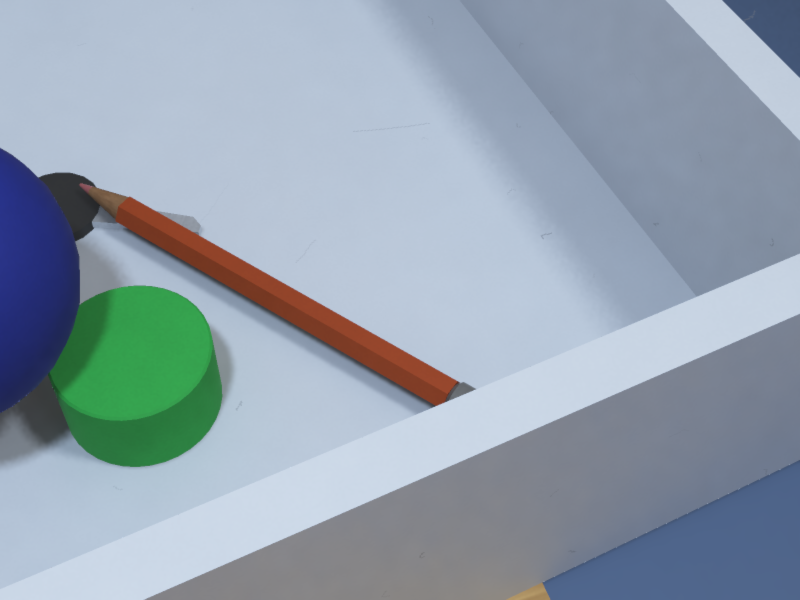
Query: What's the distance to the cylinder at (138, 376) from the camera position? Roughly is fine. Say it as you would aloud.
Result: Twenty-nine centimetres.
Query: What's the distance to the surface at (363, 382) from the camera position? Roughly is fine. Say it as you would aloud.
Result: Thirty-one centimetres.
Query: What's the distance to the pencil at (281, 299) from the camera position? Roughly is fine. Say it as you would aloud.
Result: Thirty-two centimetres.
